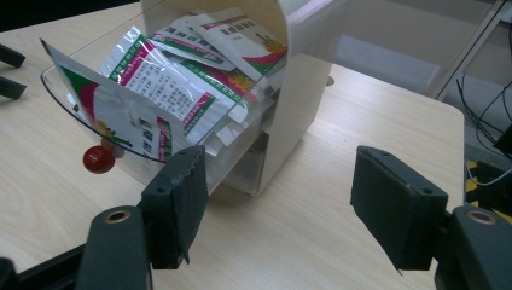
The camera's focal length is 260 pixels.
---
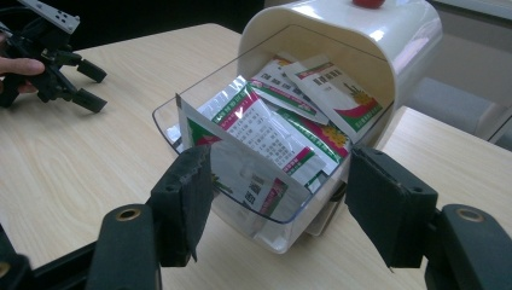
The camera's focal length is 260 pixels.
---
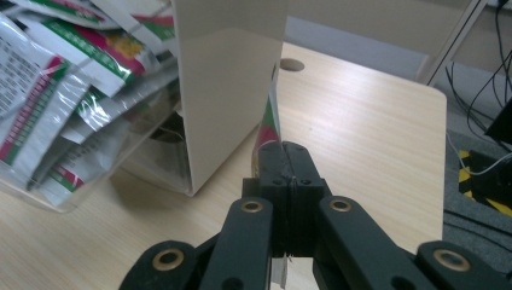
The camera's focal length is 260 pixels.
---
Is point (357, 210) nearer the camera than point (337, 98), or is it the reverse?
Point (357, 210).
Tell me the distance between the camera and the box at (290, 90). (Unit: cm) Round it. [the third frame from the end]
Roughly 19 centimetres.
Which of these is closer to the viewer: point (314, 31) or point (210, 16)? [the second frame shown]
Point (314, 31).
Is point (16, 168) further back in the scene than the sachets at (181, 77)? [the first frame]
Yes.
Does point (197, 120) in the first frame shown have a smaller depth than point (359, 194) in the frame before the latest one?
No.
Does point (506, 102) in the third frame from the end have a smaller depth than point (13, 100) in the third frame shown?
No.
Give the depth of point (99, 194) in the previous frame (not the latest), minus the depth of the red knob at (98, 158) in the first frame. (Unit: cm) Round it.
14 centimetres.
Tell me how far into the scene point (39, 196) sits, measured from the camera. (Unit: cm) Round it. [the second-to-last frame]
Roughly 28 centimetres.
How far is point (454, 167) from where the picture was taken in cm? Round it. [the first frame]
Roughly 36 centimetres.
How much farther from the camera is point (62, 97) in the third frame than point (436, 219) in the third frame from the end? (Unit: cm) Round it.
5 centimetres.
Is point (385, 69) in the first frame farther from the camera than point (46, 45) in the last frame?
Yes.
